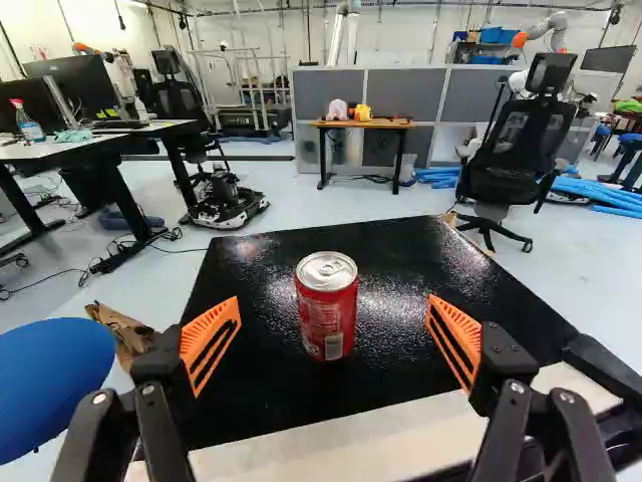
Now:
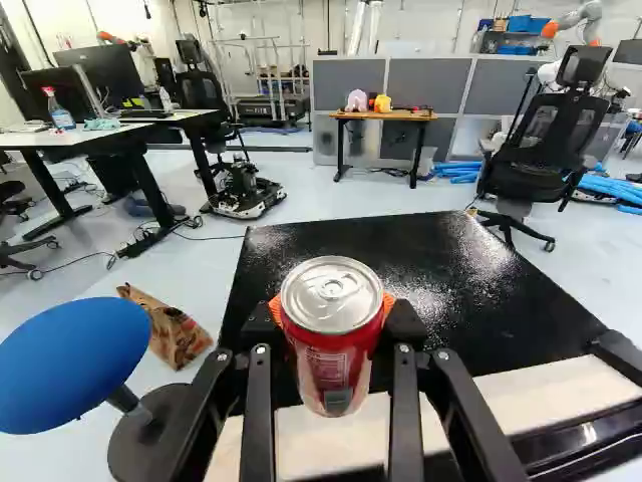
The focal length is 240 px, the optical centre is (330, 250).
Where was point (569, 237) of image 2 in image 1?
[545, 237]
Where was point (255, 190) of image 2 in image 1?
[236, 199]
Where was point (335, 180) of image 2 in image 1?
[318, 188]
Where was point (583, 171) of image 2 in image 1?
[556, 173]
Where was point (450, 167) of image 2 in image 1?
[431, 173]
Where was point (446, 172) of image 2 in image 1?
[427, 178]
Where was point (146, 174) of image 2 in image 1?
[121, 186]
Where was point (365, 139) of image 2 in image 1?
[347, 147]
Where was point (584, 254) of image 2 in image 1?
[561, 253]
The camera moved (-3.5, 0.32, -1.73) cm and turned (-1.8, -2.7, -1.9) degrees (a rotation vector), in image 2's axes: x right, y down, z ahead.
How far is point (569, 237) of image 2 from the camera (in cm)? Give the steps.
Match in image 1: (545, 237)
Lens distortion: small
Corrected for the turn = (545, 237) rotated by (1.8, 2.7, 1.9) degrees = (567, 236)
Disparity in x = 567 − 569 = -2 px, too small to triangulate
Depth by eye ≈ 190.8 cm
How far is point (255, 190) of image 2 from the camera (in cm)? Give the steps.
Match in image 1: (236, 199)
Lens distortion: small
Corrected for the turn = (236, 199) rotated by (1.8, 2.7, 1.9) degrees = (250, 189)
Disparity in x = 250 − 255 = -5 px, too small to triangulate
Depth by eye ≈ 222.8 cm
